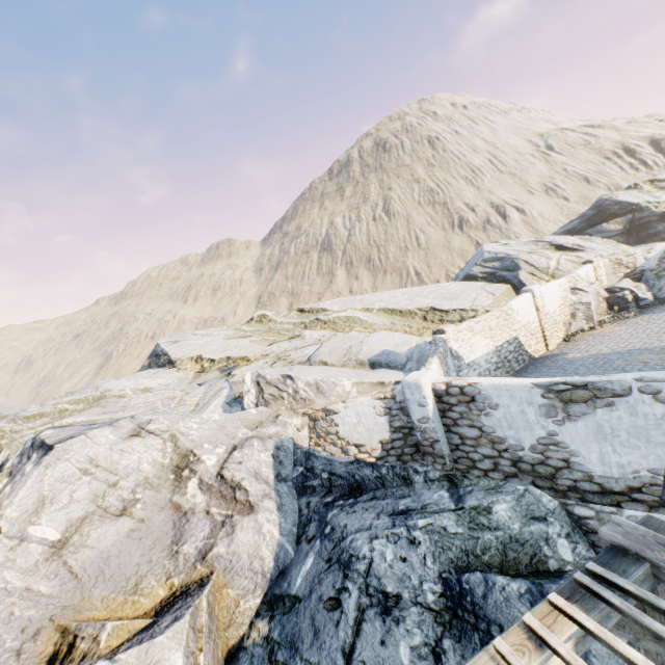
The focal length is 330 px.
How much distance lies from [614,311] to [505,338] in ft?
26.3

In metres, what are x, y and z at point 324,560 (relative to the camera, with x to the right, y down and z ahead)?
(-0.12, 3.65, 5.32)

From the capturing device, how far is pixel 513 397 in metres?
6.61

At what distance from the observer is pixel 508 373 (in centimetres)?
1486

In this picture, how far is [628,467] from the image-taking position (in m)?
5.63

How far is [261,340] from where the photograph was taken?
55.8ft

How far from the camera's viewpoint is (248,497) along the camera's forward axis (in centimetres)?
639

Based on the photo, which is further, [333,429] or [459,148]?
[459,148]

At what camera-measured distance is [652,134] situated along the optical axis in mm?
52469

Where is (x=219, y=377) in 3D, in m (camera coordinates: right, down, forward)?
(-4.84, 1.94, 14.29)

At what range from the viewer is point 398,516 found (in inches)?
223

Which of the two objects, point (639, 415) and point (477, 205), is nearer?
point (639, 415)

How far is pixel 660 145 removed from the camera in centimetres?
4875

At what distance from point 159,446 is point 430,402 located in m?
6.11

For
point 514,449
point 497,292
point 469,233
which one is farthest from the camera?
point 469,233

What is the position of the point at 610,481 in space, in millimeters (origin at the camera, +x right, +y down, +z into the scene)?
(4908, 2633, 5871)

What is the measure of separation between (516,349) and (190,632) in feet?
50.3

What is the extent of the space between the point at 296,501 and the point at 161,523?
2.50 meters

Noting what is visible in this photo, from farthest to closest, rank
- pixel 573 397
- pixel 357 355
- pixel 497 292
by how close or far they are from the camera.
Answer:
pixel 497 292 > pixel 357 355 > pixel 573 397

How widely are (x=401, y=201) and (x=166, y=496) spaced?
6546cm

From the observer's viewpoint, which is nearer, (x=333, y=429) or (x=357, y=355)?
(x=333, y=429)

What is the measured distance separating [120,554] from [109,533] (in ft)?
1.30

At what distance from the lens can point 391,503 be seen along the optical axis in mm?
6031
